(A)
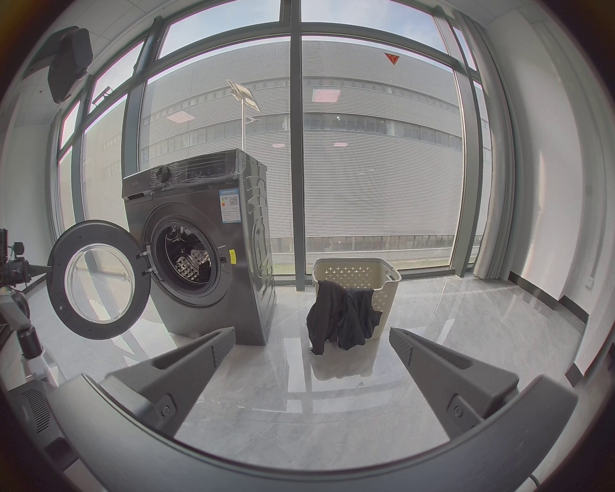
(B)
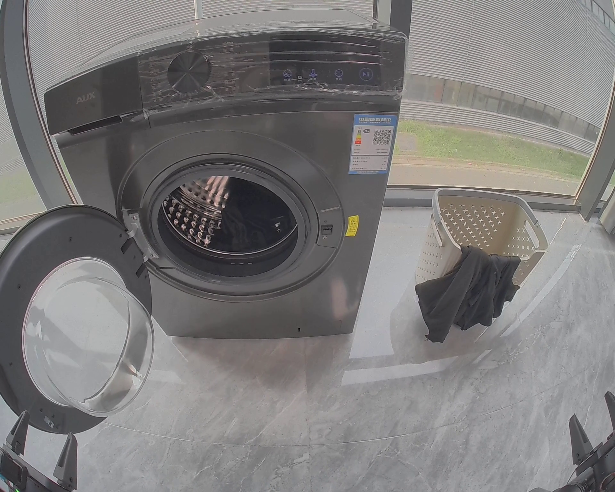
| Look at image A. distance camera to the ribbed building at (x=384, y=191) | 113.1cm. |
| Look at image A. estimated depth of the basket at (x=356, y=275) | 88.6cm. |
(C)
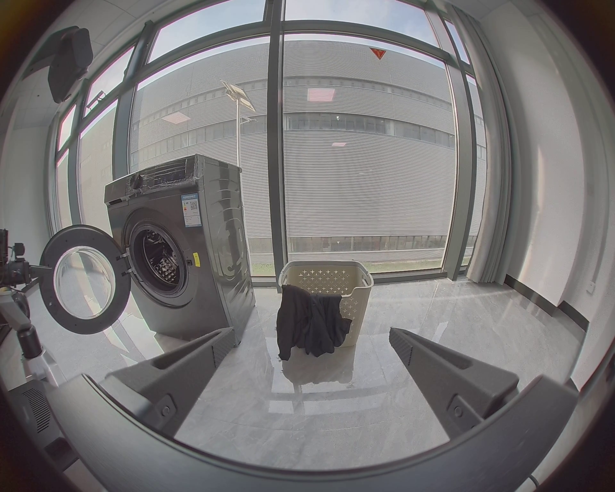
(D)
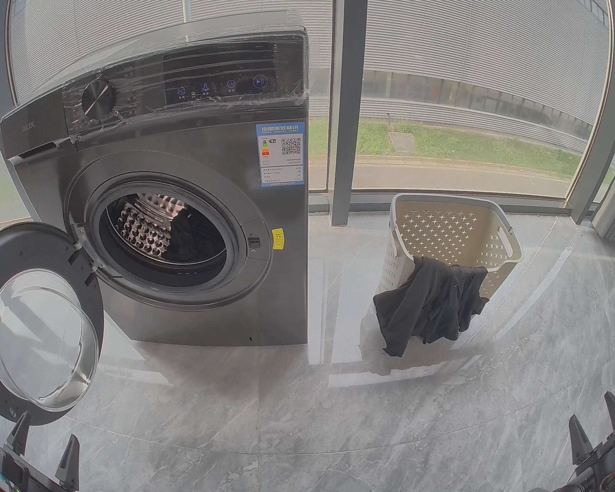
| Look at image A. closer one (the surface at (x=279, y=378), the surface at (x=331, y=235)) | The surface at (x=279, y=378). |
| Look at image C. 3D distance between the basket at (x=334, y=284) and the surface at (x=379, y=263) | 63.9cm. |
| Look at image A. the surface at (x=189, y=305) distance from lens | 63.9cm. |
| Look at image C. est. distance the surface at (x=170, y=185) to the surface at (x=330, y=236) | 101.0cm. |
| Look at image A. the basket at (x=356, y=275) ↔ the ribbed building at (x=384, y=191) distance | 68.5cm. |
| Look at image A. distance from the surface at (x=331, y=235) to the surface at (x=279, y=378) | 95.6cm. |
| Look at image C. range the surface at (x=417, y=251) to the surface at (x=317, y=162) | 110.6cm. |
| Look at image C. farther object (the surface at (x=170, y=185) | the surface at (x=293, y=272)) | The surface at (x=293, y=272). |
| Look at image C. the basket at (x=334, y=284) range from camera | 86.8cm. |
